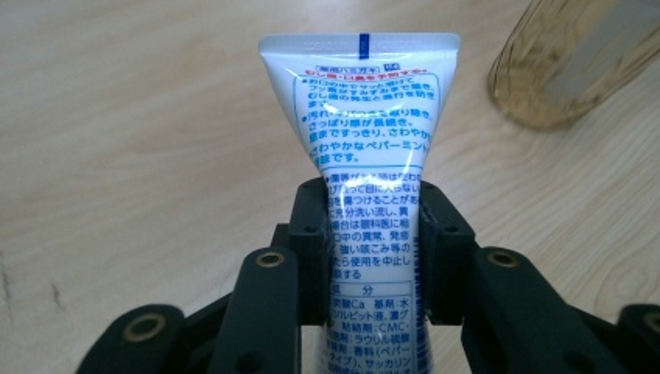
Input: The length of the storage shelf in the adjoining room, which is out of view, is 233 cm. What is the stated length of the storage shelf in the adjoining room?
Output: 233 cm
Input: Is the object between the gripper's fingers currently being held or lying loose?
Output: It is being held
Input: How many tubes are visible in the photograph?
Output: One tube
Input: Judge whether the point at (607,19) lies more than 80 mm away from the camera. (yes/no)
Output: yes
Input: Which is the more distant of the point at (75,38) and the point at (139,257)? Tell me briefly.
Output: The point at (75,38), by depth.
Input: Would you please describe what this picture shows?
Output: A black gripper holds a white tube with blue Japanese text above a light wood-grain surface, with a translucent brownish container partly visible in the upper right corner.
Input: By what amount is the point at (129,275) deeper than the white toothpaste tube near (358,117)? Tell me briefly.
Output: About 91 mm.
